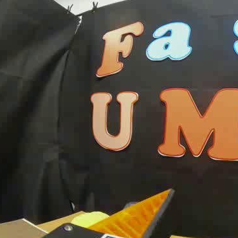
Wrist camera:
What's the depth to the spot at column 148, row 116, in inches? approx. 37.2 inches
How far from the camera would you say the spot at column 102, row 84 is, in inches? approx. 46.2 inches
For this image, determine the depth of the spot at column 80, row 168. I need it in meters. approx. 1.239 meters
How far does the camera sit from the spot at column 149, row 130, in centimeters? approx. 93.3 centimeters
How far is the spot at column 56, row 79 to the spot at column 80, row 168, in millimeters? approx. 632 millimeters
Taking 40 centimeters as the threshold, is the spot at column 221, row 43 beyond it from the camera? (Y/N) Y
